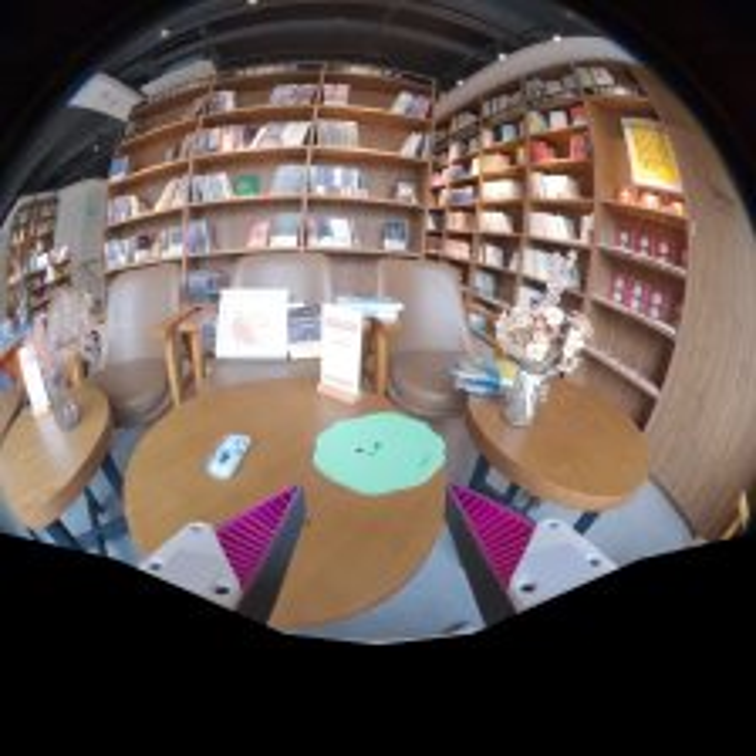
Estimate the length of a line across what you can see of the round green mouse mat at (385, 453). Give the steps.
Actual span ~ 24.0 cm
Edges: (315, 453), (443, 453)
Apparent span = 443 - 315 = 128 px
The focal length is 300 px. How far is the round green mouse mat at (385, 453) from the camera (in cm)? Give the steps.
Distance from the camera = focal length * actual span / apparent span = 300 * 24.0 / 128 = 56.2 cm
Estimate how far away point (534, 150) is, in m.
1.720
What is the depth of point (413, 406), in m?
1.012
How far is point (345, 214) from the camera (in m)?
2.065
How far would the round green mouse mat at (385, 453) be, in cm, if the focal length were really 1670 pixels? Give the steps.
Distance from the camera = focal length * actual span / apparent span = 1670 * 24.0 / 128 = 313.1 cm
